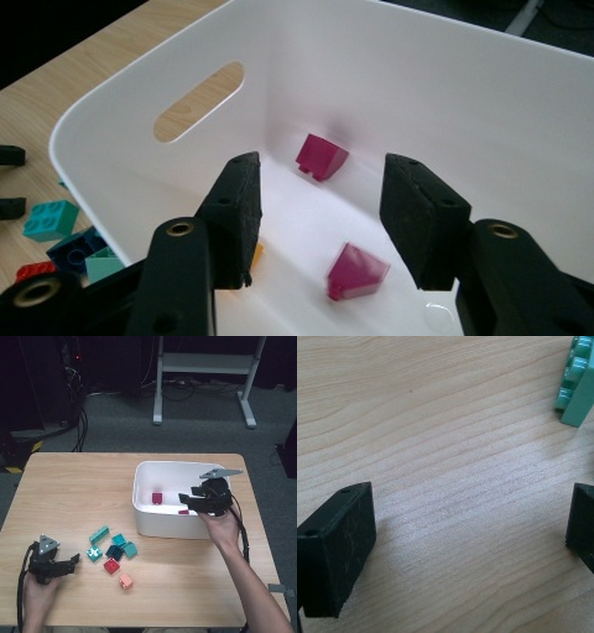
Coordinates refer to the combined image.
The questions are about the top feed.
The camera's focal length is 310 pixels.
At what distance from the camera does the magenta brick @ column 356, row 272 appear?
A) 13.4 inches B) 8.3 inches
B

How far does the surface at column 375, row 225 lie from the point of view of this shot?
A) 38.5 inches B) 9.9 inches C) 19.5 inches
B

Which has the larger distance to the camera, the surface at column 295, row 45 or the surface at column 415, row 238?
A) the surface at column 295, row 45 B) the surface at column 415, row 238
A

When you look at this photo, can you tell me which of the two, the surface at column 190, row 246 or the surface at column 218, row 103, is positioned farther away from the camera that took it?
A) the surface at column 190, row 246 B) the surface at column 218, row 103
B

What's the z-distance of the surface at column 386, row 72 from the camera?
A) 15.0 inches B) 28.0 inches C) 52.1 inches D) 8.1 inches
D

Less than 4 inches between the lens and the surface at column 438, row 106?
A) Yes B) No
B

